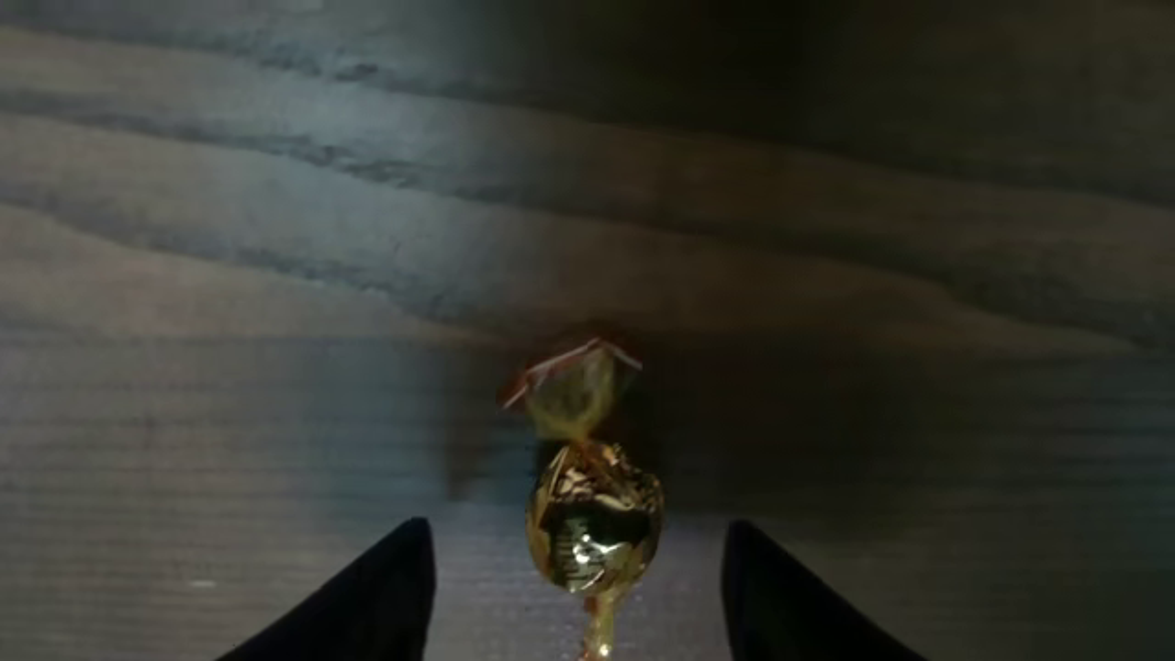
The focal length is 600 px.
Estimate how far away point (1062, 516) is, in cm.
11.1
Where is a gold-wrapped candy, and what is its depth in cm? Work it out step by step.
Pixel: (597, 498)
Edge pixels: (528, 511), (660, 488)
Span in the image = sqrt((660 - 528)^2 + (511 - 488)^2) = 134 px
Physical span: about 2.2 cm
Distance from the camera = focal length * physical span / span in the image = 600 * 2.2 / 134 = 9.9 cm
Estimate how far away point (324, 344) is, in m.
0.097
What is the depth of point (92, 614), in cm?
11.7
